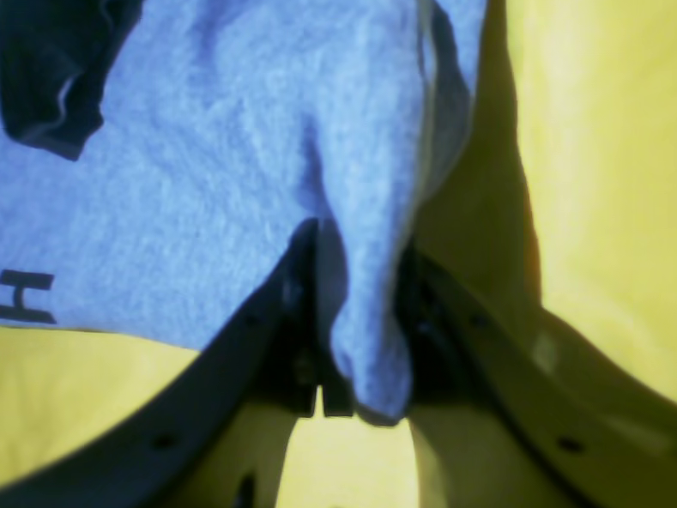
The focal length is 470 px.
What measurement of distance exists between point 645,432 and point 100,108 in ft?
0.683

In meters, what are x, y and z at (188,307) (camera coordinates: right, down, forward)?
(-0.050, 0.018, 0.160)

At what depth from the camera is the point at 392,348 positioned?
0.091 m

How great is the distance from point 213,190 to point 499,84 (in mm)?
97

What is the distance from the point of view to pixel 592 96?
5.13 inches

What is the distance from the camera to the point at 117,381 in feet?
0.602

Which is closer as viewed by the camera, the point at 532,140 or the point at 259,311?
the point at 259,311

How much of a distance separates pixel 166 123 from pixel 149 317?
6.7 centimetres

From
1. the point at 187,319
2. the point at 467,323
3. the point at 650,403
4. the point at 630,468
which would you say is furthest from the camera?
the point at 187,319

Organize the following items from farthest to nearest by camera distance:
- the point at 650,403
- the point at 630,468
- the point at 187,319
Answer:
the point at 187,319 > the point at 650,403 > the point at 630,468

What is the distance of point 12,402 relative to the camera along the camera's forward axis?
214 millimetres

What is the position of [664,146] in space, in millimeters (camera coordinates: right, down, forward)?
(86, -29, 121)

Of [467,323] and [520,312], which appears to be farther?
[520,312]

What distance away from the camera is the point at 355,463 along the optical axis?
0.480ft

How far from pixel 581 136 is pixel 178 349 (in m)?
0.144

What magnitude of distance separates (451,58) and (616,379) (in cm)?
9.4

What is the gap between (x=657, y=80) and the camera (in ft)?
0.406

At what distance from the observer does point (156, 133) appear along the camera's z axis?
169 millimetres

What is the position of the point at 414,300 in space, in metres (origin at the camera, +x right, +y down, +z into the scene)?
(0.016, 0.010, 0.094)

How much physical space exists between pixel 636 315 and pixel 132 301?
0.524ft

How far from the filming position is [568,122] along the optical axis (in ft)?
0.433

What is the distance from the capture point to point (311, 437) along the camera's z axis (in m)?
0.153
